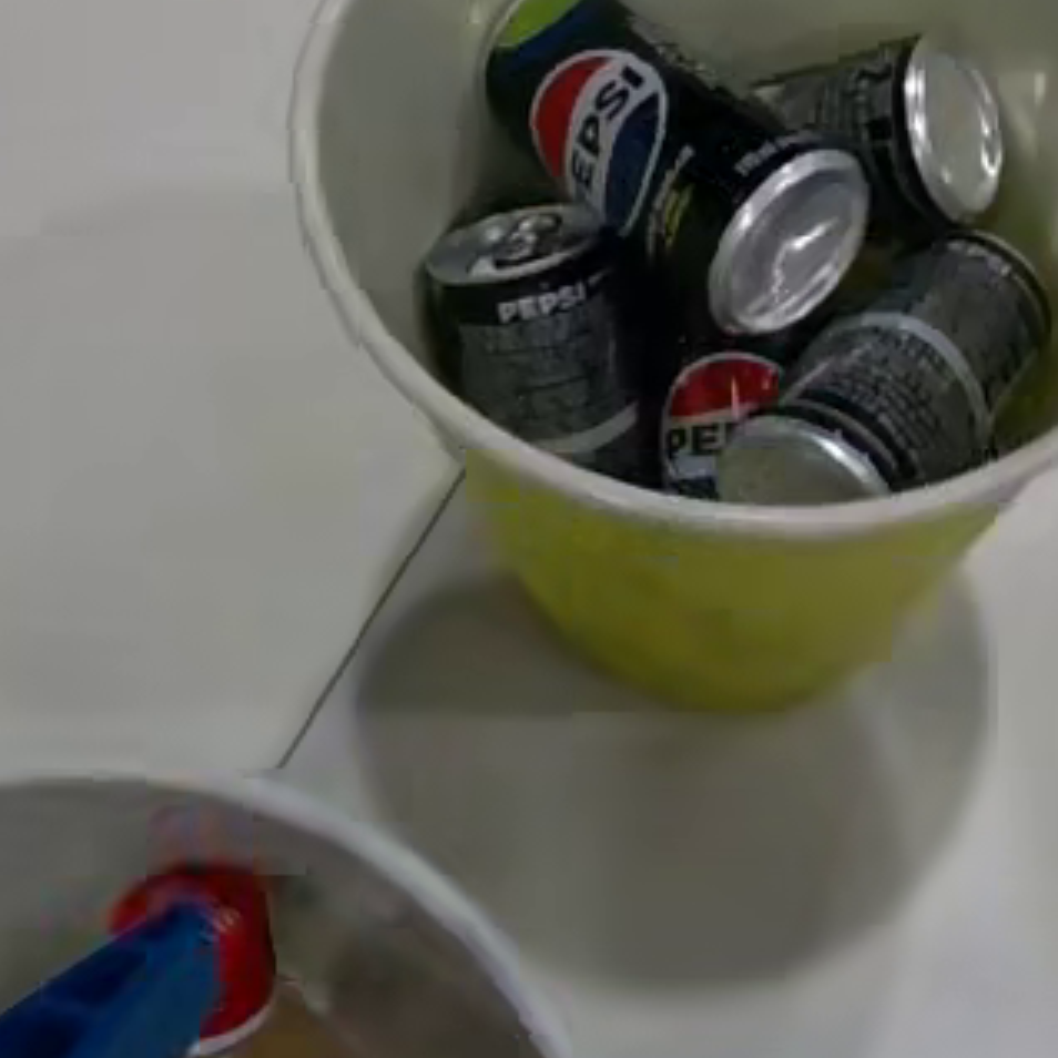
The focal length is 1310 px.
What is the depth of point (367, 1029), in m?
0.286
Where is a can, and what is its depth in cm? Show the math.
Pixel: (746, 217)
Opposite edges: (493, 34), (837, 278)
Size in the image = sqrt((837 - 493)**2 + (278 - 34)**2) = 422 px
True size ~ 11.4 cm
Distance = focal length * true size / size in the image = 1310 * 11.4 / 422 = 35.4 cm
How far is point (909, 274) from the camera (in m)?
0.346
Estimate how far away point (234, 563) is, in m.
0.484
